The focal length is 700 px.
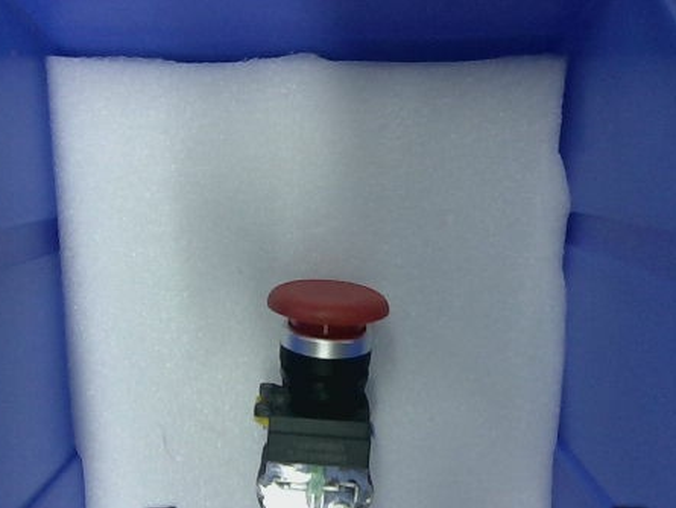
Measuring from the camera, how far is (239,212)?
0.24 m

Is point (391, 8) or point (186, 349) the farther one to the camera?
point (186, 349)

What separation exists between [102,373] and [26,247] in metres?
0.05

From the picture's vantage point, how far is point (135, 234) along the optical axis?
0.791 ft

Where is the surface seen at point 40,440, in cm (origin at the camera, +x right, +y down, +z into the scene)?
(-9.7, 6.1, 23.0)

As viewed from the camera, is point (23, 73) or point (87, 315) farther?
point (87, 315)

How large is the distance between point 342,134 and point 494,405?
108 mm

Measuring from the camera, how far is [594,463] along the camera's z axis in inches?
8.86

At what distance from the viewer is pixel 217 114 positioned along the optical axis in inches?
9.29

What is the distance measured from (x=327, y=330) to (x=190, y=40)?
0.338 feet

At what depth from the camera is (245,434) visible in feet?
0.81

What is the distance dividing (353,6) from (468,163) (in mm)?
64

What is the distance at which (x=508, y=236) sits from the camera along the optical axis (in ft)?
0.79

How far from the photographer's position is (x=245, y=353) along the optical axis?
0.804ft

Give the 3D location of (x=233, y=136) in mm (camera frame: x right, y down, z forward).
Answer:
(-35, -39, 237)

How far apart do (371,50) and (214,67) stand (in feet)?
0.17

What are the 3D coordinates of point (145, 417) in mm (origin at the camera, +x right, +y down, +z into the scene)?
(-68, 58, 248)

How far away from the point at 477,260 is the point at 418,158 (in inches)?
1.59

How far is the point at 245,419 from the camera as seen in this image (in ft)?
0.81

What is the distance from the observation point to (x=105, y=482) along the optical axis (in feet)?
0.82
